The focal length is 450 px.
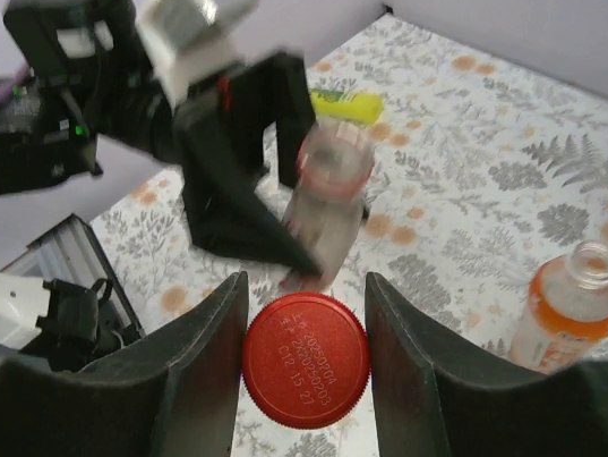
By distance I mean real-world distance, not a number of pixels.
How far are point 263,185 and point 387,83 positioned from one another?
0.942 ft

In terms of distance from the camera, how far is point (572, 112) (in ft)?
2.054

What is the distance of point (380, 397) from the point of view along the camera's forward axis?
0.116m

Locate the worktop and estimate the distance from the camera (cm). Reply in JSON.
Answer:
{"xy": [494, 153], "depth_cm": 62.2}

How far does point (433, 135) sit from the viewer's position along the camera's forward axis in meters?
0.674

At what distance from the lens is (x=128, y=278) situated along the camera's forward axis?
2.223 ft

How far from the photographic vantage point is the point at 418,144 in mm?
671

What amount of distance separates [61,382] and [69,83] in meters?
0.289

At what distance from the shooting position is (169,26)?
21.9cm

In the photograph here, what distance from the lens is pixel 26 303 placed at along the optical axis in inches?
18.39

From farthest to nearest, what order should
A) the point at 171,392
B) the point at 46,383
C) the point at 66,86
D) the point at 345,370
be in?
the point at 66,86 > the point at 345,370 > the point at 171,392 > the point at 46,383

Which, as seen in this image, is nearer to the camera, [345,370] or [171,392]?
[171,392]

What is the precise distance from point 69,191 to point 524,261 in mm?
717

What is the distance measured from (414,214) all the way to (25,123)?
0.458 m

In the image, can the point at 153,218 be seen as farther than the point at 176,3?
Yes

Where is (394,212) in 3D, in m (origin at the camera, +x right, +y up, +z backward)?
(0.125, 0.022, -0.612)

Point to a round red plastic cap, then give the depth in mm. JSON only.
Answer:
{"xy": [305, 361], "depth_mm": 130}

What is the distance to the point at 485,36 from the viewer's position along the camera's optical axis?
29.77 inches

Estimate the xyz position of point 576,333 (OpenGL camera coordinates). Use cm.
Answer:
(19.4, -7.5, -31.0)
